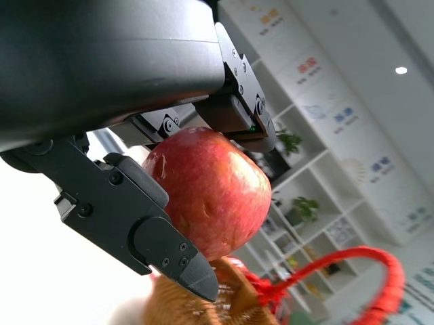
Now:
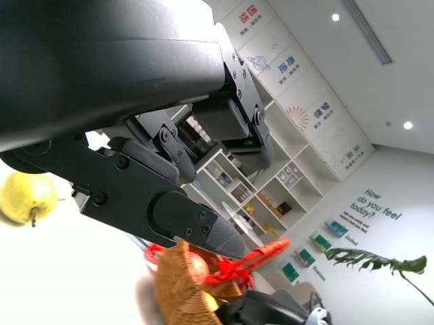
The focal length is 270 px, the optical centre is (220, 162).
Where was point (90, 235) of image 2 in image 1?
hidden
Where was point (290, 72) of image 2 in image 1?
[347, 123]
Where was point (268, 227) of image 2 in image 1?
[312, 286]
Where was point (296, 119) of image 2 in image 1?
[351, 171]
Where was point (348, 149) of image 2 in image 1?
[411, 211]
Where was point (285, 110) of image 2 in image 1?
[340, 160]
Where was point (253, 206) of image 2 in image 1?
[297, 259]
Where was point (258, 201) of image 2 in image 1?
[303, 255]
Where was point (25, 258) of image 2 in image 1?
[91, 255]
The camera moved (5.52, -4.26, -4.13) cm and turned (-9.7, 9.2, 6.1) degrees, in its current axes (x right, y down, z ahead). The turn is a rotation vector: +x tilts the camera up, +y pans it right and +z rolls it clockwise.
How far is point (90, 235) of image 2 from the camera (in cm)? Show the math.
Match in image 1: hidden, so can't triangulate
Estimated depth ≈ 41.1 cm
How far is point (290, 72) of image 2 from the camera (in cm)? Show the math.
Match in image 1: (347, 123)
Lens distortion: small
Without the rotation = (347, 123) rotated by (9.7, -9.2, -6.1) degrees = (294, 67)
Parallax in y = 67 − 72 = -5 px, too small to triangulate
Estimated depth ≈ 358.5 cm
